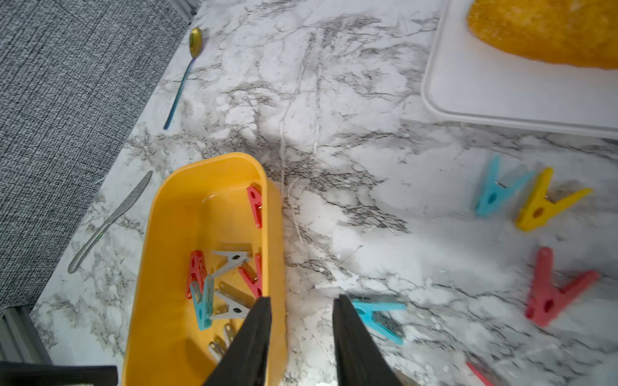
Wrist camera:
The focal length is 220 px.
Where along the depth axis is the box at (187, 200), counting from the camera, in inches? Depth: 11.8 inches.
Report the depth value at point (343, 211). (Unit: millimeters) Its depth is about 249 millimeters.
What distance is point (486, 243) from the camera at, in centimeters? Roughly 19.4 centimeters from the viewpoint.
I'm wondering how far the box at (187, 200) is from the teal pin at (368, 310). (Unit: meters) approx 0.257 meters
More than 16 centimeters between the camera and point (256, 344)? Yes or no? no
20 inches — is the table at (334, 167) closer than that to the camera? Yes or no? yes
